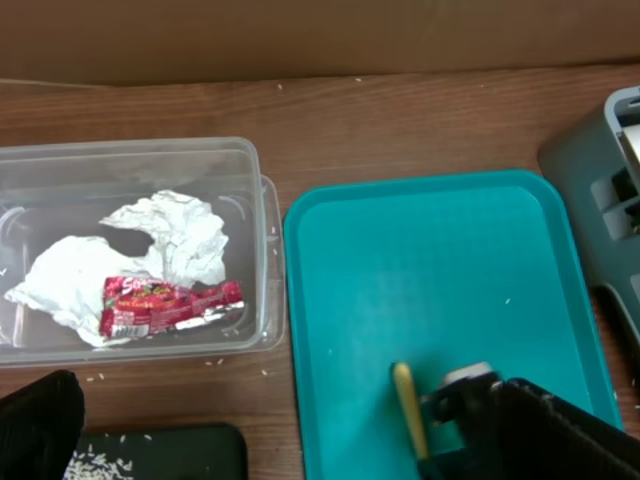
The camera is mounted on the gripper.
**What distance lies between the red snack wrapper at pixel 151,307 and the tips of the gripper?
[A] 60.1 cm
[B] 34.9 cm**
[B] 34.9 cm

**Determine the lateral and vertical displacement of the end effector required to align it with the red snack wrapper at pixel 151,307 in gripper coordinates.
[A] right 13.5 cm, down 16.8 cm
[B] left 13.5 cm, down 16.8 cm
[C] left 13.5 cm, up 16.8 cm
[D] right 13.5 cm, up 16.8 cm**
[B] left 13.5 cm, down 16.8 cm

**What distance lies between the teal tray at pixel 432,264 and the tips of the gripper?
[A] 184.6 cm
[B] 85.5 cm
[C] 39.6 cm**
[C] 39.6 cm

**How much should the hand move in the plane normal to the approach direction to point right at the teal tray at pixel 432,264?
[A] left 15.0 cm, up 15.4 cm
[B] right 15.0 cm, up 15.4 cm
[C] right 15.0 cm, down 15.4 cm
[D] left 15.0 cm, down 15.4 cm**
[C] right 15.0 cm, down 15.4 cm

